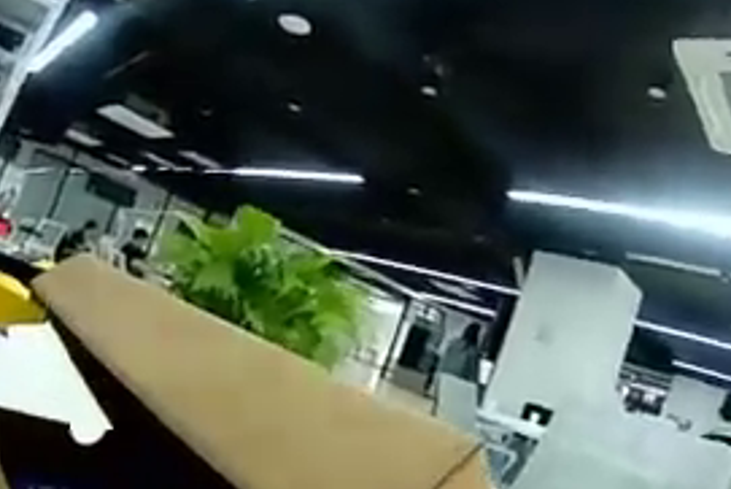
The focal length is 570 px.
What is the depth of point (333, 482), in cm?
10.7
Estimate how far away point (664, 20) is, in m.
2.057
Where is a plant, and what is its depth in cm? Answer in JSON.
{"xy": [279, 287], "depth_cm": 83.3}
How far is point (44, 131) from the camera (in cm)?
479.2
